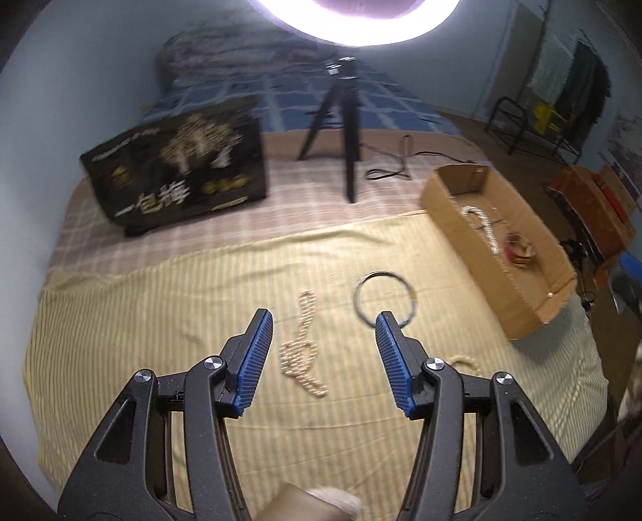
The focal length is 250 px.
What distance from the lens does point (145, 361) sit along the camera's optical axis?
0.628 ft

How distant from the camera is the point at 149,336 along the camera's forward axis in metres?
0.207

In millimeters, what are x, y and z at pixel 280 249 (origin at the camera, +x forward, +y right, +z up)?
(286, -48, 5)

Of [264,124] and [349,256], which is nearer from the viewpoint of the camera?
[349,256]

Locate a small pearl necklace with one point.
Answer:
(301, 356)

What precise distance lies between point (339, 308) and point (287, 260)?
8.0 cm

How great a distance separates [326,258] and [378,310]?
0.083 m

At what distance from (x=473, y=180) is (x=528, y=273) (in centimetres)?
18.7

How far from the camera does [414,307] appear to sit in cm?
25.7

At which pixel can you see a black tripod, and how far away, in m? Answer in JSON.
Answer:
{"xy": [350, 126], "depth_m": 0.295}

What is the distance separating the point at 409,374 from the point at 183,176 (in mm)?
302

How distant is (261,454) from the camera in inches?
6.32

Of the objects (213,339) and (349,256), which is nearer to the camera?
(213,339)

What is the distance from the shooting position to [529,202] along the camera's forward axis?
1010 millimetres

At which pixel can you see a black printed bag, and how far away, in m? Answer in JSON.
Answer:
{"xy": [180, 168], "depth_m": 0.249}

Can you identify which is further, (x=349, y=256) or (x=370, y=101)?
(x=370, y=101)

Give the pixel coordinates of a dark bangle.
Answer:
(382,299)

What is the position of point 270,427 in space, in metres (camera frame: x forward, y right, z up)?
(0.178, -0.046, -0.156)

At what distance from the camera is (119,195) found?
0.750 feet

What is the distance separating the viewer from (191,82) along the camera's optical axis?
70.6 centimetres

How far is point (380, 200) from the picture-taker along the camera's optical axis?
356 millimetres
